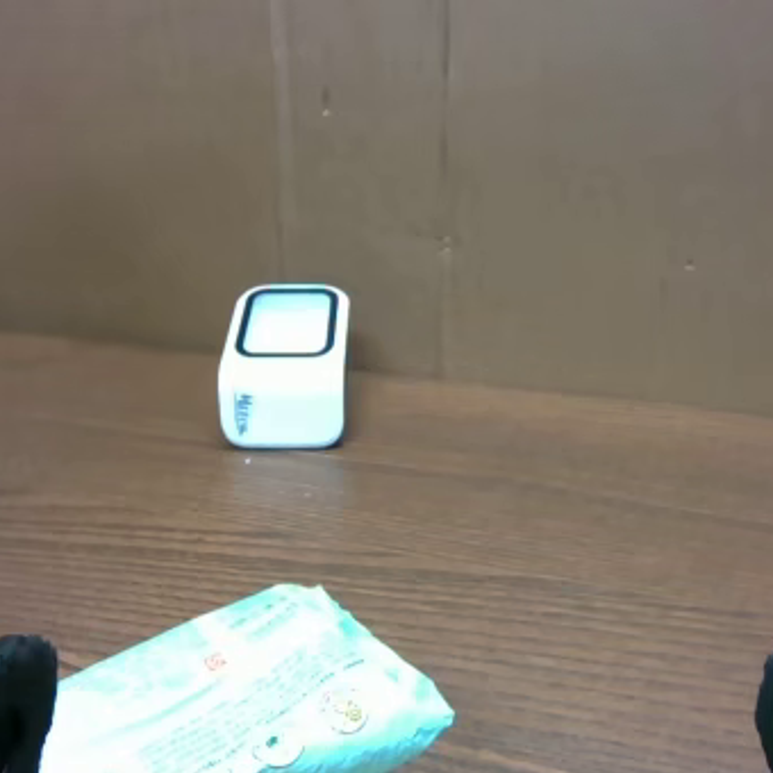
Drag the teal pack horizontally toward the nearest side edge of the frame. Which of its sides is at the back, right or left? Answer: right
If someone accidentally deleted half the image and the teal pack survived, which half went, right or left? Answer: right
